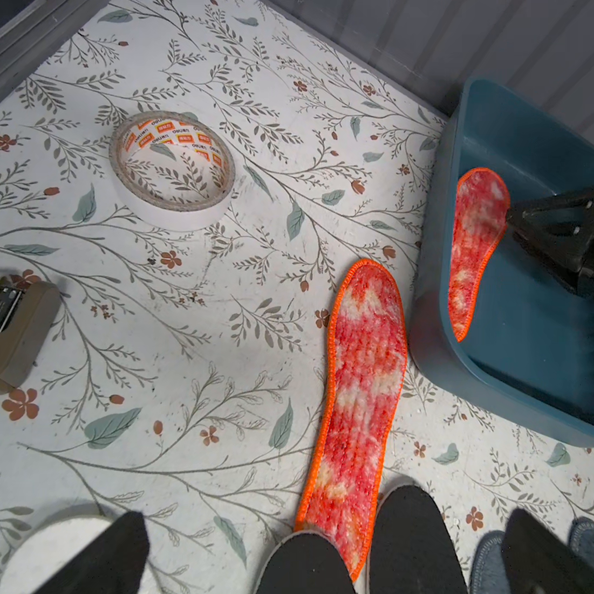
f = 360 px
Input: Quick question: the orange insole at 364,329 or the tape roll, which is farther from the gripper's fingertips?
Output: the tape roll
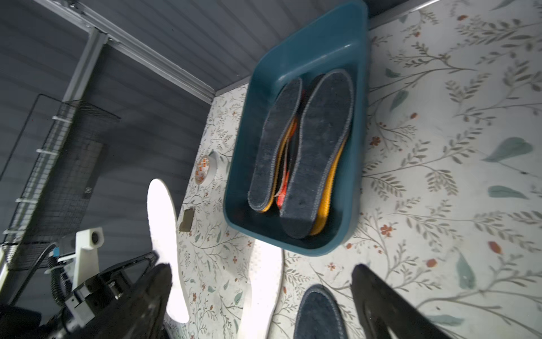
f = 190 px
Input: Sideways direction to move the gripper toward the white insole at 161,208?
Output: left
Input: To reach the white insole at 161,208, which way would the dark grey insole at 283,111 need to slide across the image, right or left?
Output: left
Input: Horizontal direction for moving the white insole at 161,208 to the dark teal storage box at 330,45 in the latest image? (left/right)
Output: right
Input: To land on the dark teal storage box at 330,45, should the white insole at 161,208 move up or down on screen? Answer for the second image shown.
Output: up
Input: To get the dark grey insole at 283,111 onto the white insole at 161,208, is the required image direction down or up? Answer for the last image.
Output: down
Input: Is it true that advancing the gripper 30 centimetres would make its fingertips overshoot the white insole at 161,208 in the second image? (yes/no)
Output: yes
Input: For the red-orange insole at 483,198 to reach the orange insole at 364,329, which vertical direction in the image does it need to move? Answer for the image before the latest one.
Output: down
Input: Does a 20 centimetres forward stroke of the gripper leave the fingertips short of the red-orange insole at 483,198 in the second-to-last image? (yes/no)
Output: yes
